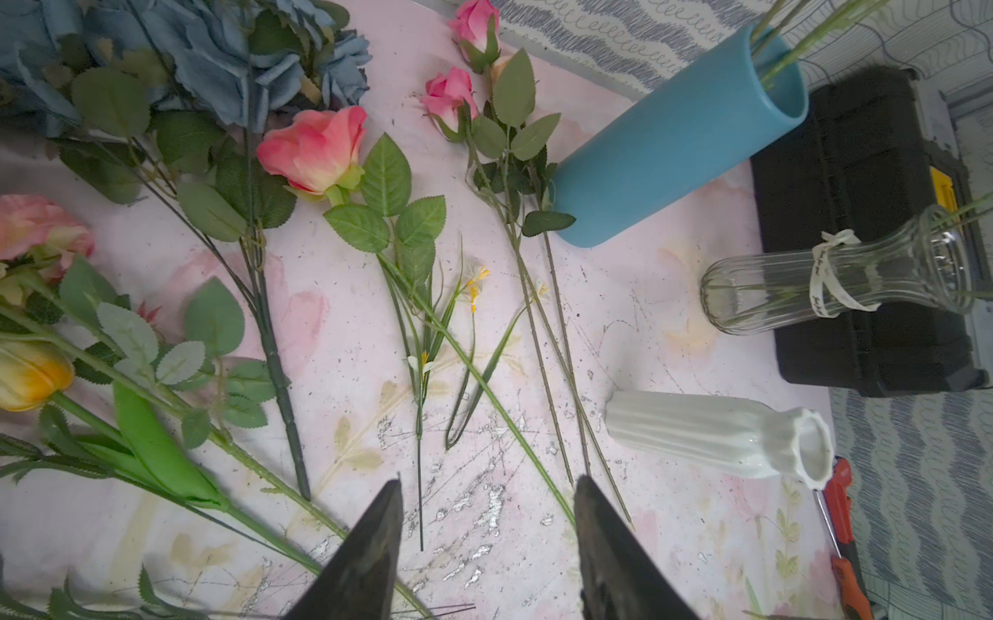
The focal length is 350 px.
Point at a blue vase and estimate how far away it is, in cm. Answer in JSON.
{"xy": [708, 119], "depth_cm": 23.8}
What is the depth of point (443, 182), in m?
0.35
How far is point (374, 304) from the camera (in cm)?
30.8
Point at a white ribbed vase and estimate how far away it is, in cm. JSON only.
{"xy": [742, 437], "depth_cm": 26.2}
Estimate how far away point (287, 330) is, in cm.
27.8
